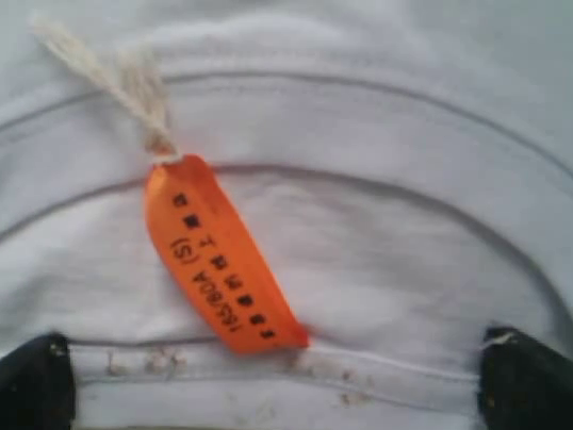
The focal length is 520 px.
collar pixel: (358,400)
